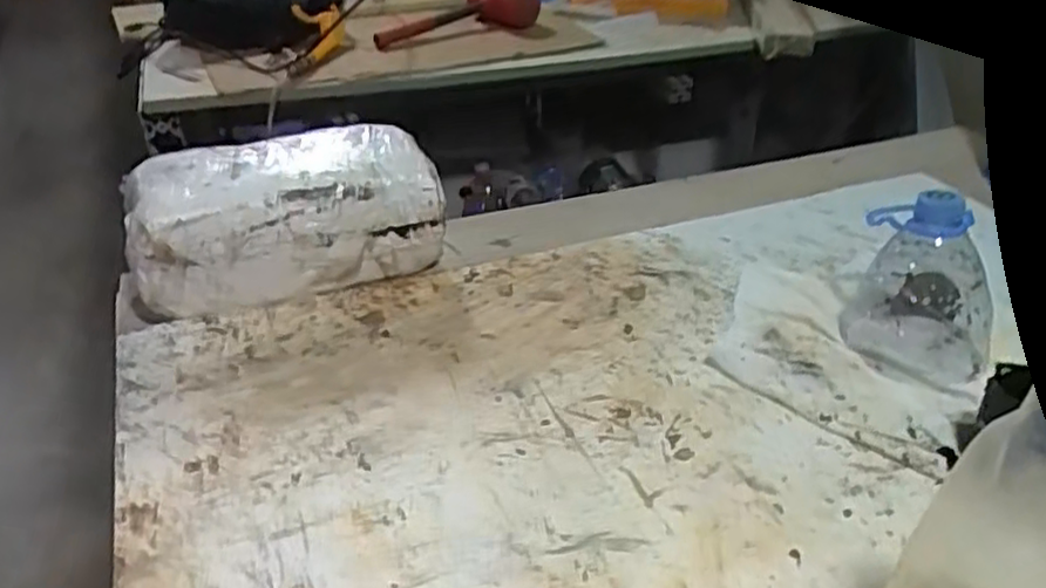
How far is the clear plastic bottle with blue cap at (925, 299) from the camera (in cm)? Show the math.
Endpoints: (939, 189), (939, 386)
Physical size ≈ 14.6 cm
Apparent size = 386 − 189 = 197 px
Focal length ≈ 800 px
Depth = focal length × physical size ÷ apparent size = 800 × 14.6 ÷ 197 = 59.3 cm
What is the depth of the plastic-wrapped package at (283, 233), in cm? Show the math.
Endpoints: (124, 245), (445, 195)
Physical size ≈ 27.9 cm
Apparent size = √((445 − 124)² + (245 − 195)²) = 325 px
Depth = focal length × physical size ÷ apparent size = 800 × 27.9 ÷ 325 = 68.7 cm
